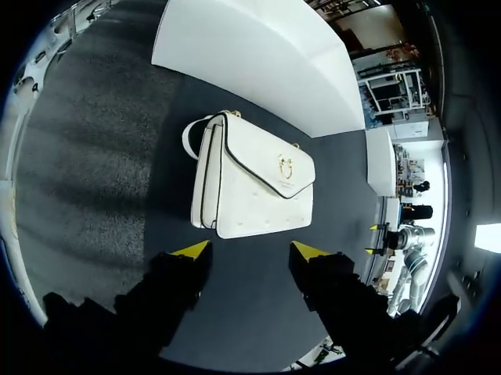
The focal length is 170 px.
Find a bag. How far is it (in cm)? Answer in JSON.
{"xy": [254, 183], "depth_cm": 18.7}
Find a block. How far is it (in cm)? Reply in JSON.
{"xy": [257, 55], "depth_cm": 15.9}
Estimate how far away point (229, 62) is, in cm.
17.6
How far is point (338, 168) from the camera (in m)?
0.481
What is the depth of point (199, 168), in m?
0.185
